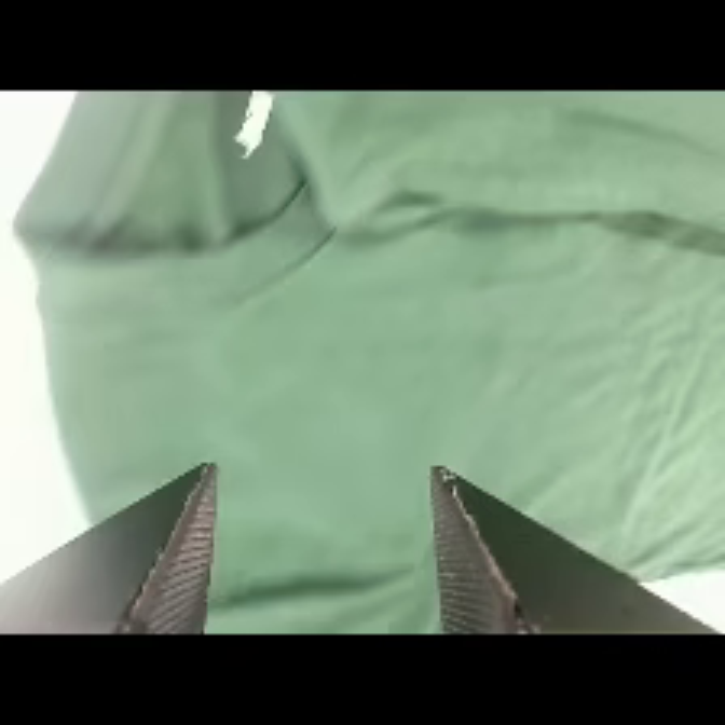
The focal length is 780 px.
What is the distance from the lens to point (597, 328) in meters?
0.371

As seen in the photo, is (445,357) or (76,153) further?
(445,357)

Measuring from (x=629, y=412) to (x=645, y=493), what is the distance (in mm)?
73

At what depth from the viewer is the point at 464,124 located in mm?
281

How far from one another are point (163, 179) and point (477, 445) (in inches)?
8.04

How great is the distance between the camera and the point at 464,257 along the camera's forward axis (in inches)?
12.42

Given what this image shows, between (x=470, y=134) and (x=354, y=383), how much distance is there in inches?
4.33

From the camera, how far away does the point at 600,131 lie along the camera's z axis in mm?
308

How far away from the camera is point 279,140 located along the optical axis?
257 mm

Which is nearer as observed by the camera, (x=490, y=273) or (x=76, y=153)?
(x=76, y=153)

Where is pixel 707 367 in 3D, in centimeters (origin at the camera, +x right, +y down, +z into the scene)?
(20.0, -0.4, 42.2)

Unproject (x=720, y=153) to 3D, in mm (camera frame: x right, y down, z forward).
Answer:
(167, -97, 340)

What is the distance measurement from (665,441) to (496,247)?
0.194 meters

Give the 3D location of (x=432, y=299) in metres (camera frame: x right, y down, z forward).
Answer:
(0.039, -0.031, 0.321)

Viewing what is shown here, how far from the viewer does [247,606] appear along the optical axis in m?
0.371

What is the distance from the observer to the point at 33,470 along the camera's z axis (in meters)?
0.286

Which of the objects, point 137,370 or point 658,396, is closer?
point 137,370

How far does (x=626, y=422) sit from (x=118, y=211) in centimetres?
29.2

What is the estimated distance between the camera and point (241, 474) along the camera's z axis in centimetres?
32.9

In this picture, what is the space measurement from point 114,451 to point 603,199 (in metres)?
0.225

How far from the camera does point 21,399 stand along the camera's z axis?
0.883 ft
